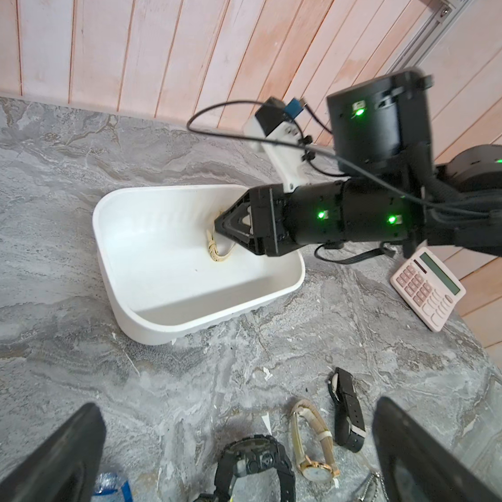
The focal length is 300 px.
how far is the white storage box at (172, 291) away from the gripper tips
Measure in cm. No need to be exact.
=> 26 cm in a straight line.
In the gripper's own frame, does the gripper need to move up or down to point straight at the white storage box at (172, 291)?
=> Move down.
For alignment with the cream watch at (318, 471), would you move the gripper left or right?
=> Right, that's it.
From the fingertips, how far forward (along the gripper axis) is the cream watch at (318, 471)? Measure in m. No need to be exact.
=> I'd say 0.11 m.
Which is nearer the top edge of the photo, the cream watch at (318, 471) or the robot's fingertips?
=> The robot's fingertips are closer to the top edge than the cream watch at (318, 471).
